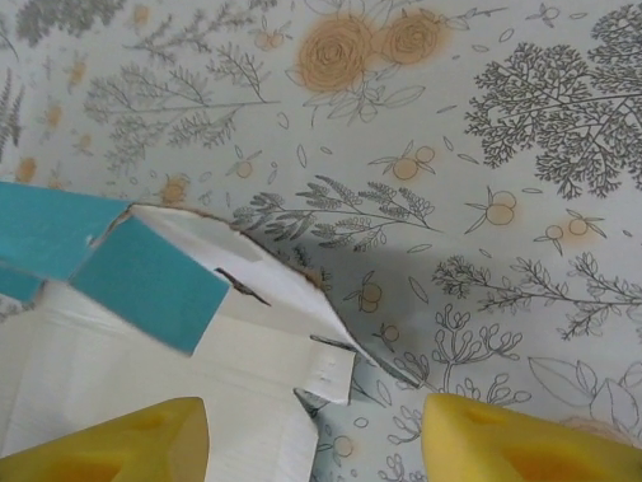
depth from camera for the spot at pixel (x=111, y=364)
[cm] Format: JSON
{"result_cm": 28.5}
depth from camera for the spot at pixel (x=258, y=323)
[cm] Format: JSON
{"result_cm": 25.1}
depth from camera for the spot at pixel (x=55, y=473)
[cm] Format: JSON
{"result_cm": 6.8}
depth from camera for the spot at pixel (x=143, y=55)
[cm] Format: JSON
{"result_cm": 32.0}
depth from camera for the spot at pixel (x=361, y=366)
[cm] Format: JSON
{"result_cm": 22.7}
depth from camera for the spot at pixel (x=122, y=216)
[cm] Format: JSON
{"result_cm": 12.6}
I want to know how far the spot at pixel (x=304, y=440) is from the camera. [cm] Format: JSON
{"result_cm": 23.1}
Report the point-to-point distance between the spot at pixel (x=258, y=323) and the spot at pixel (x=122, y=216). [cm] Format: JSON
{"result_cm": 13.6}
